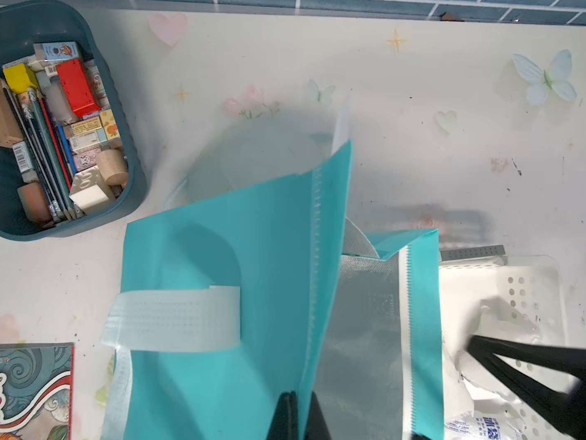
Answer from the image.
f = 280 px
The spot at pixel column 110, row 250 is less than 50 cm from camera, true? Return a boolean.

True

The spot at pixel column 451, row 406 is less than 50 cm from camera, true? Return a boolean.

True

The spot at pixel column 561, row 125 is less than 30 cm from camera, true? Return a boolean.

False

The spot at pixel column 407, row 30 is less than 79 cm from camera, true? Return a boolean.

True

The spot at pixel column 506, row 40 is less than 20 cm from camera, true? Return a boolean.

False

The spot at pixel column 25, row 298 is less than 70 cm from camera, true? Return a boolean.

True

